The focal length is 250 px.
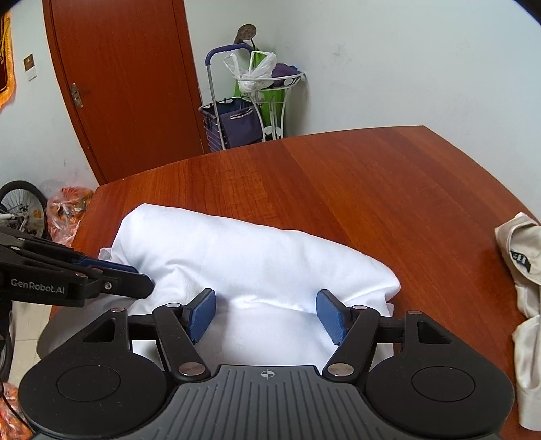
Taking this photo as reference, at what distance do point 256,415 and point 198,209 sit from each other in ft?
0.86

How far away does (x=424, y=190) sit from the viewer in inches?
10.68

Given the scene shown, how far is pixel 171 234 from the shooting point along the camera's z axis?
0.18 m

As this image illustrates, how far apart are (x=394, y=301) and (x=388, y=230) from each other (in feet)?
0.26

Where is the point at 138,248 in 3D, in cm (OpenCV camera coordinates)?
(-10.4, 1.0, 18.1)

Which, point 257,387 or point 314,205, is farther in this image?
point 314,205

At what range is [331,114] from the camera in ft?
2.95

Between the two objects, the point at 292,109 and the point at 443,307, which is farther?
the point at 292,109

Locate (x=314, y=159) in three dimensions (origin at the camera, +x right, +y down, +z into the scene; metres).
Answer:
(0.063, -0.106, 0.336)

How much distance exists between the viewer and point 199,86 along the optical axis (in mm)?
1405

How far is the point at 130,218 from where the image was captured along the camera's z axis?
0.20 meters

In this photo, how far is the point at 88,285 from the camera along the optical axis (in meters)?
0.12

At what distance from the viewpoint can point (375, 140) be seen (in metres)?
0.38

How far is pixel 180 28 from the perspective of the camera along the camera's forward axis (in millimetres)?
1086

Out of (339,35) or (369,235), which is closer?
(369,235)

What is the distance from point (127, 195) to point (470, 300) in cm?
43.5

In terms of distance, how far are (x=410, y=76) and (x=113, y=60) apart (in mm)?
1659

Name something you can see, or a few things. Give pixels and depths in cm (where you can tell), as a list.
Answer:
- purple trolley [233, 121]: 124.1 cm
- crumpled beige garment [521, 264]
- white wire stand [270, 82]
- orange bag [65, 209]: 140.9 cm
- wooden door [118, 84]: 122.0 cm
- bicycle wheel [23, 206]
